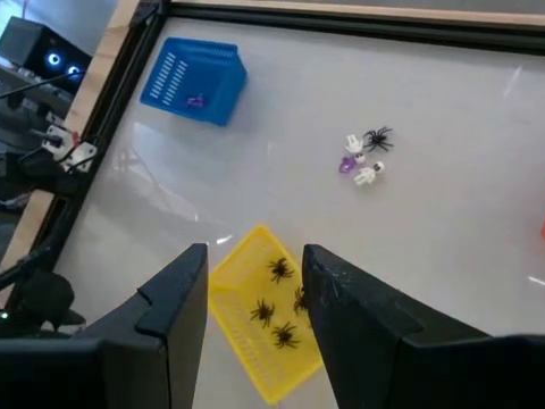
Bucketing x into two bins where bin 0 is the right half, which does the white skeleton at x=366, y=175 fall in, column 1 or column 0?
column 0
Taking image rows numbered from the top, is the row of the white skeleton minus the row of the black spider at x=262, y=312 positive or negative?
negative
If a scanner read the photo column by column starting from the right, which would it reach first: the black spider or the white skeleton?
the white skeleton
